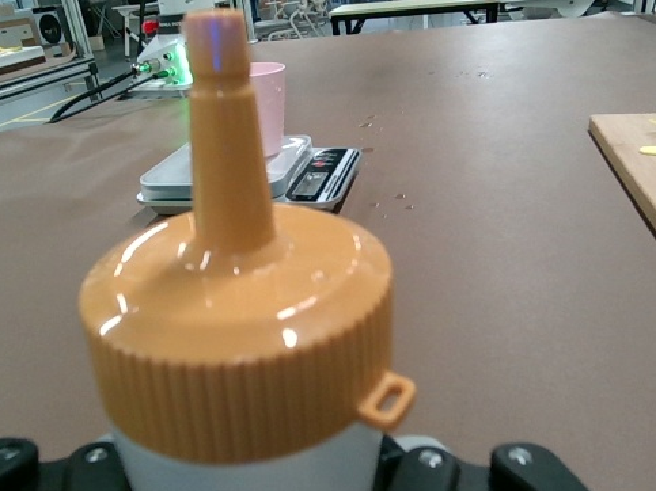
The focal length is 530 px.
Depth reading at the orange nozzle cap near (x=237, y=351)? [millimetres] Roughly 72 mm
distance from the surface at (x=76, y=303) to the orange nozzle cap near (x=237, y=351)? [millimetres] Roughly 358 mm
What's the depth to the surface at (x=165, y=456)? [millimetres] Roughly 78 mm
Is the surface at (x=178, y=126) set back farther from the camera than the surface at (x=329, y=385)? Yes
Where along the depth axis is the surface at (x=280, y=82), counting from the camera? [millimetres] Roughly 484 mm
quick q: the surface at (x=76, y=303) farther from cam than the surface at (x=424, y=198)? No
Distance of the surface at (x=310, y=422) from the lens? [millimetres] Roughly 78 mm
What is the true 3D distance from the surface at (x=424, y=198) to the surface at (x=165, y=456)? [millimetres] Roughly 435 mm
